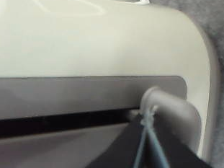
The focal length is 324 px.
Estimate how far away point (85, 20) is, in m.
0.133
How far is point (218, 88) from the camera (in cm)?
18.7
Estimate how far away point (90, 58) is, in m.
0.126
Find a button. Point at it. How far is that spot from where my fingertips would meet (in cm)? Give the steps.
Where the fingertips would meet: pixel (153, 120), depth: about 13.4 cm
Button: pixel (170, 110), depth: about 13.3 cm
Ahead = object depth - fingertip depth = 13.3 - 13.4 = -0.1 cm
Right of the fingertips: about 0.7 cm
Down from the fingertips: about -0.4 cm
Distance = sqrt(ahead^2 + right^2 + down^2) = sqrt((-0.1)^2 + 0.7^2 + (-0.4)^2) = 0.8 cm
